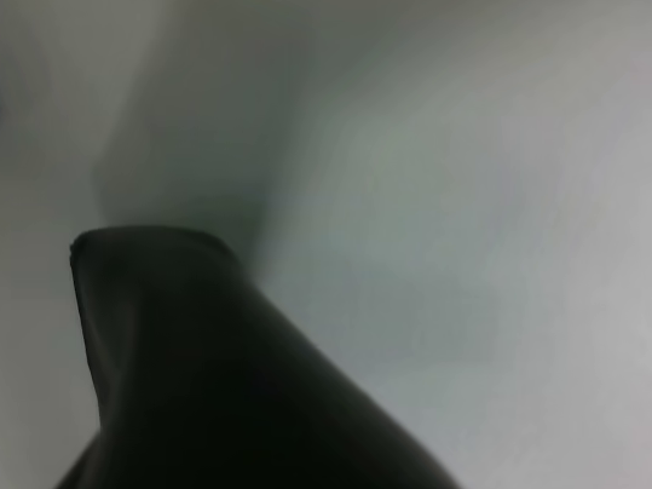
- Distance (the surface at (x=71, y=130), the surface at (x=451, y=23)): 12cm
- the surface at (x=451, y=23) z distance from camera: 19cm
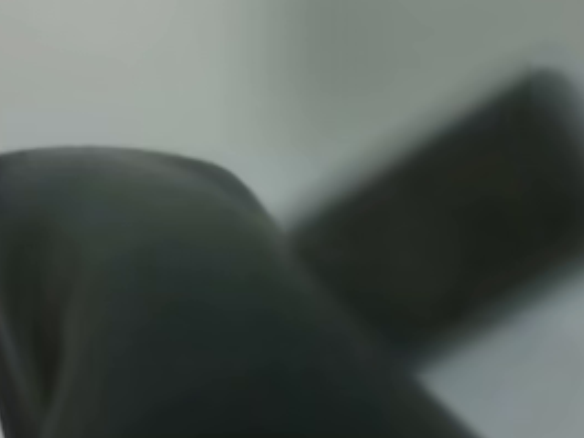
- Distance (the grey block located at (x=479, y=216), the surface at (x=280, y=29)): 9cm
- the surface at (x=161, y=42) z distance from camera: 44cm
